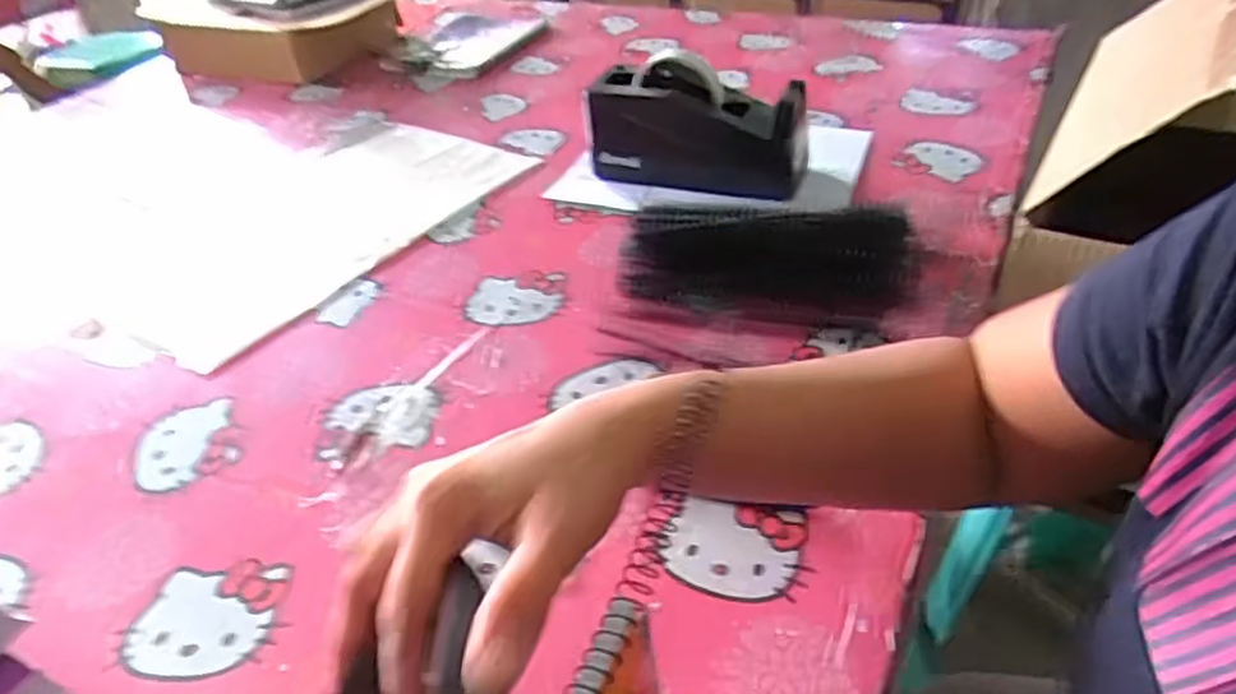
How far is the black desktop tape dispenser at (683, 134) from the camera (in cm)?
76.2
